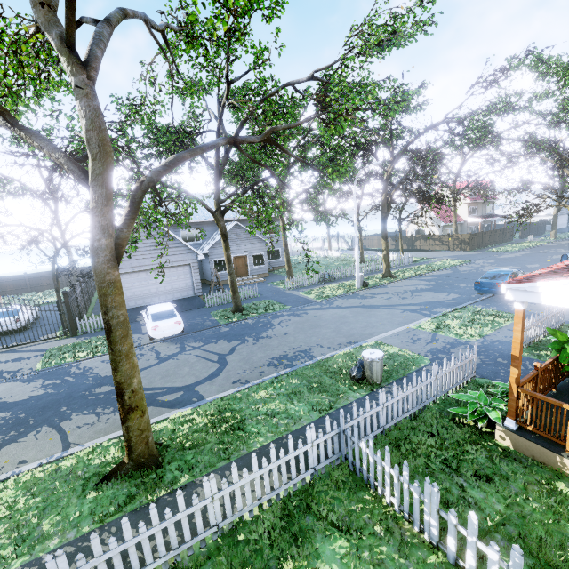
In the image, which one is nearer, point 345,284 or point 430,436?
point 430,436

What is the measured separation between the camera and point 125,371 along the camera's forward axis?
5957 mm

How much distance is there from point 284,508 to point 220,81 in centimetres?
1744

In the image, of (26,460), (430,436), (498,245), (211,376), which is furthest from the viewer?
(498,245)

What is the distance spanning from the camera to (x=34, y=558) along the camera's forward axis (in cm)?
475

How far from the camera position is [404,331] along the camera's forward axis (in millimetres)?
13070

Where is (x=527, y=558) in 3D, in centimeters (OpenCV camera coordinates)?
(346, 390, 405)

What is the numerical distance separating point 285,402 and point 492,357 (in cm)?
729

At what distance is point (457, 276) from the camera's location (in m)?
23.2

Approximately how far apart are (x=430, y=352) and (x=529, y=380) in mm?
4464

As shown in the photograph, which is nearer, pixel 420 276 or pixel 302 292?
pixel 302 292

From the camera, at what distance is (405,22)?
12289 millimetres

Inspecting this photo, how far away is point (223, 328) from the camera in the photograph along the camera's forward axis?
15.7 metres

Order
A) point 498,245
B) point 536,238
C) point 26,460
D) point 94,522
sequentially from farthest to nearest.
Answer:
point 536,238 > point 498,245 > point 26,460 > point 94,522

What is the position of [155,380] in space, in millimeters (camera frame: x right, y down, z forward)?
(-4806, 3584, 10570)

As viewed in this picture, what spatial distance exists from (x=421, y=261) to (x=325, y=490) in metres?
30.5

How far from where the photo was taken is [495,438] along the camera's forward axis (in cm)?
619

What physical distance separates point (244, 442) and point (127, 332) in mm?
3750

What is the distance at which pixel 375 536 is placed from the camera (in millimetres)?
4539

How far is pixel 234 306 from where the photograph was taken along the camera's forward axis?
18000mm

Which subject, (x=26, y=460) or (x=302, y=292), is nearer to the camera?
(x=26, y=460)

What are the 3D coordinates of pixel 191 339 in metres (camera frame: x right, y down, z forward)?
(-4.74, 2.79, 14.52)

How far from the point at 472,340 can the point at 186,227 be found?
12.3 m
